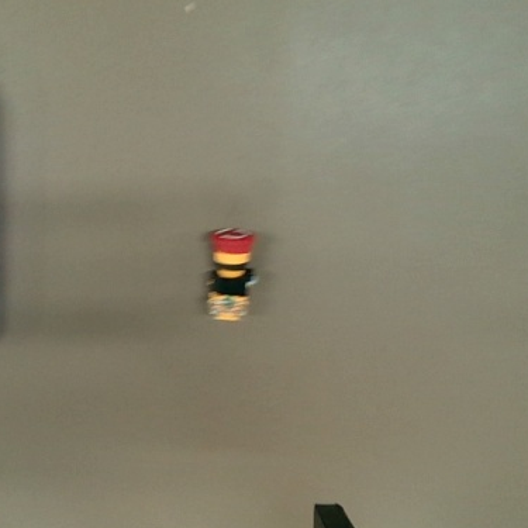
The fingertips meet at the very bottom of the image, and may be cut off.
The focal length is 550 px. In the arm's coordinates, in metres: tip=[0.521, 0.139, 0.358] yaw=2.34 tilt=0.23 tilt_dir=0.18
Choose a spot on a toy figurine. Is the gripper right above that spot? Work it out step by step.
Toy figurine: at (230, 276)
Spot straight below the gripper: (221, 272)
Offset right in the image ≈ 0.007 m
Offset up in the image ≈ -0.004 m
Image right, in the arm's axes = (cos(yaw), sin(yaw)) = (cos(2.34), sin(2.34)) = (-0.696, 0.718)
Image up, in the arm's axes = (-sin(yaw), cos(yaw)) = (-0.718, -0.696)
Move = offset right · image right + offset up · image up = 0.007 · (-0.696, 0.718) + (-0.004) · (-0.718, -0.696) = (-0.002, 0.008) m
New position = tip + move = (0.521, 0.139) + (-0.002, 0.008) = (0.519, 0.147) m
Length of the move = √((-0.002)² + 0.008²) = 0.008 m
Lined up (within 0.02 m)? 0.008 < 0.02, so yes
